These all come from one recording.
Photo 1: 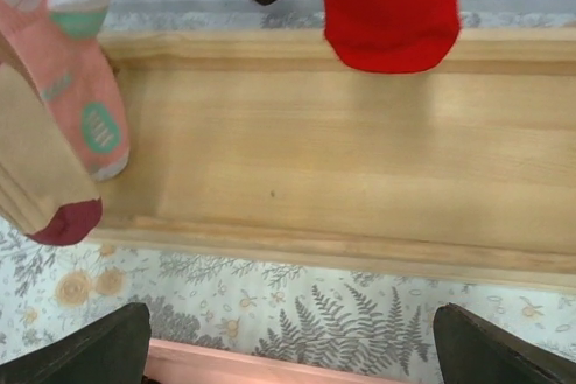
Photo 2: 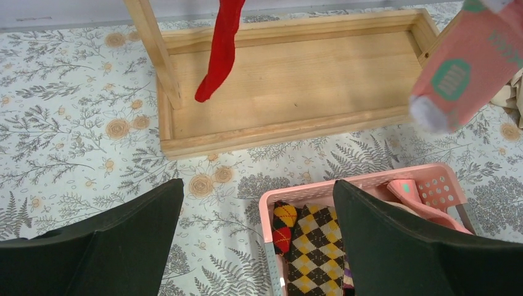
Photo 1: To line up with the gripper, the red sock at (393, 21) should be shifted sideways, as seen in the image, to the left.
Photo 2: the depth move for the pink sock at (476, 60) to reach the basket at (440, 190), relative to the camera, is farther
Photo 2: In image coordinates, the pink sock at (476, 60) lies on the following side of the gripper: right.
